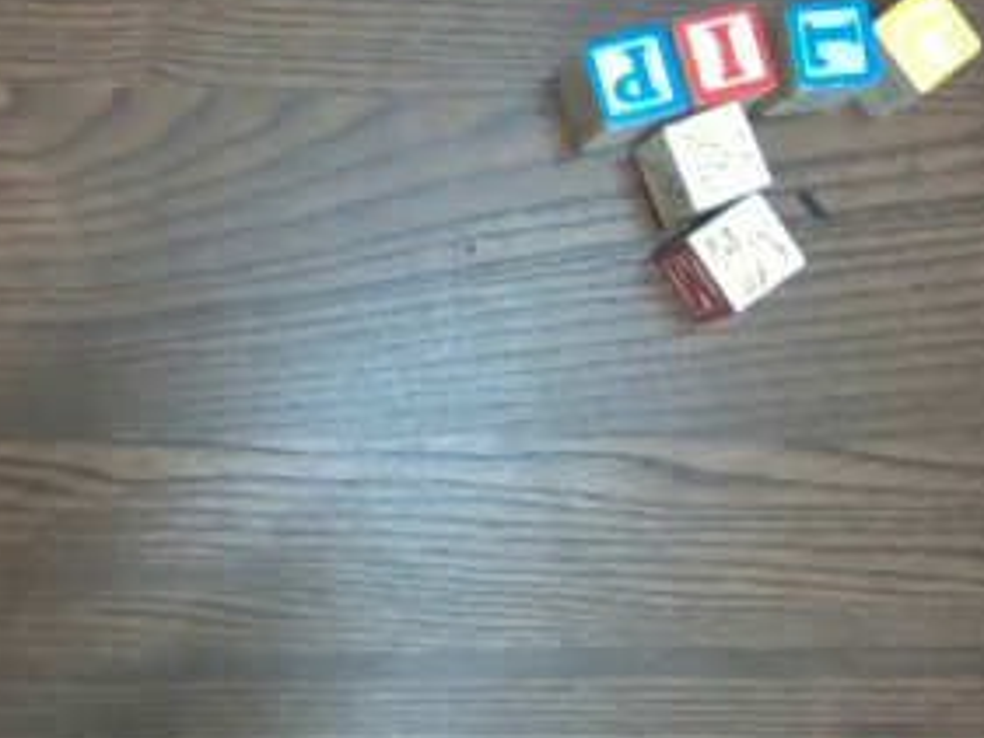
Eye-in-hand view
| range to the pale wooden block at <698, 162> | 37.6 centimetres |
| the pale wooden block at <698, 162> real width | 3.7 centimetres |
